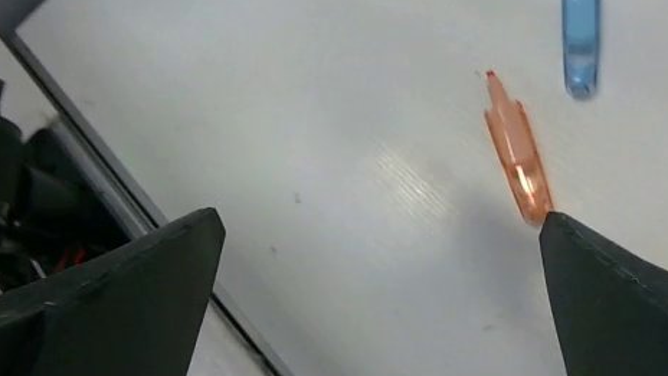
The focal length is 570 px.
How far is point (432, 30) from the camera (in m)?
0.437
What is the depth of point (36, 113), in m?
0.516
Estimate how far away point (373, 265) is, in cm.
38.0
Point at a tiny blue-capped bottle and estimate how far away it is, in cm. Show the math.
Location: (580, 5)
Edges: (563, 27), (599, 27)
Apparent size = 599 − 563 = 36 px
True size ≈ 2.4 cm
Depth = focal length × true size / apparent size = 570 × 2.4 / 36 = 38.0 cm
